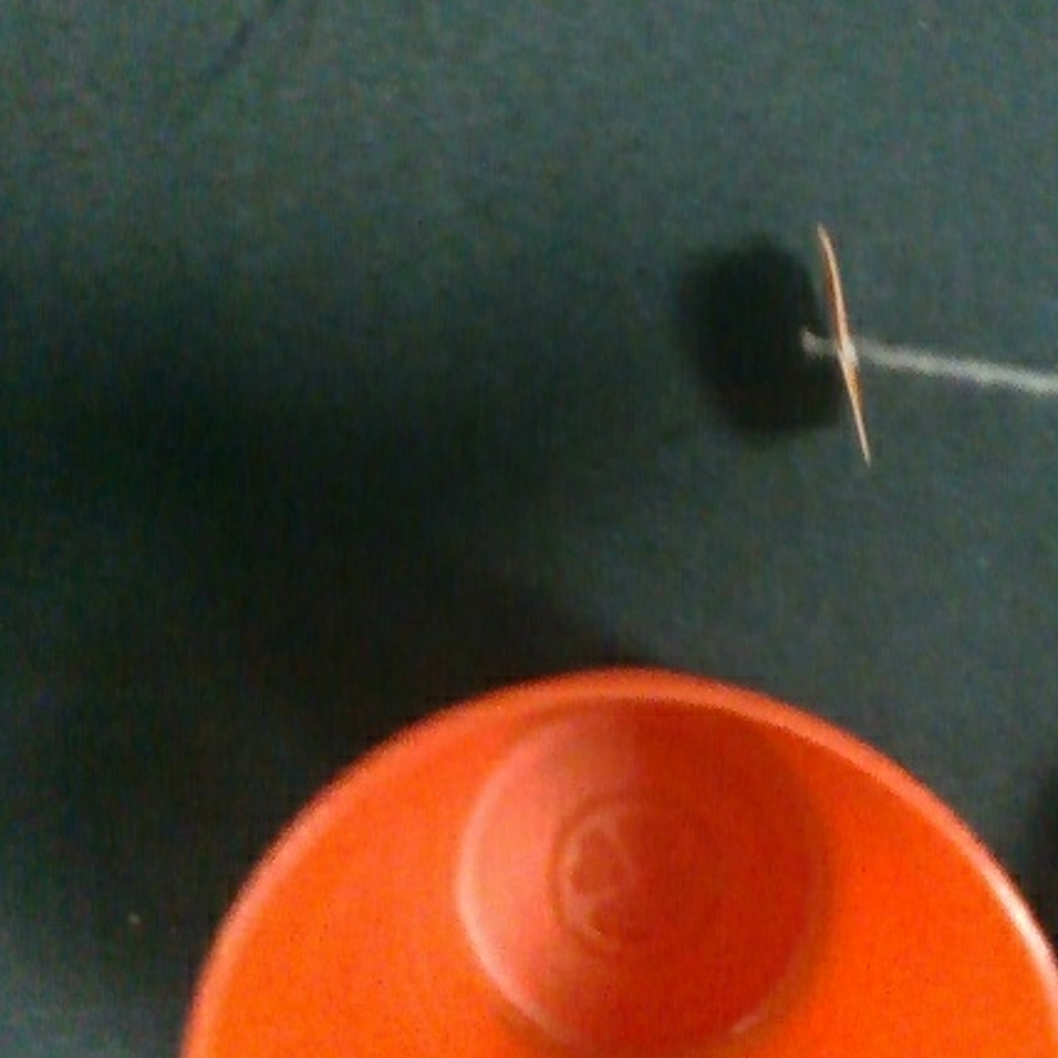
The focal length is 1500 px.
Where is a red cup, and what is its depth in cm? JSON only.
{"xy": [620, 868], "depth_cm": 21.1}
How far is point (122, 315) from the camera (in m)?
0.213
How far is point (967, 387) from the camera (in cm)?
21.1
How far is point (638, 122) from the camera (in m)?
0.212
